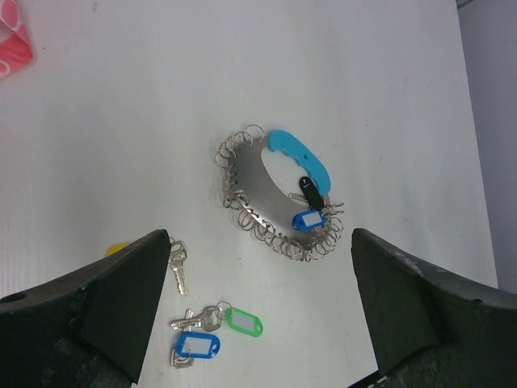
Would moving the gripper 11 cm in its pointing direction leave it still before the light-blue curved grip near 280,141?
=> Yes.
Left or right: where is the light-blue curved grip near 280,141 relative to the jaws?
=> Right.
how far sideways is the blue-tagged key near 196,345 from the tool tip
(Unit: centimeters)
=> 6.2 cm to the left.
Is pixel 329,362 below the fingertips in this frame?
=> Yes.
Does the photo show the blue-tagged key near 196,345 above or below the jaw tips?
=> Below.
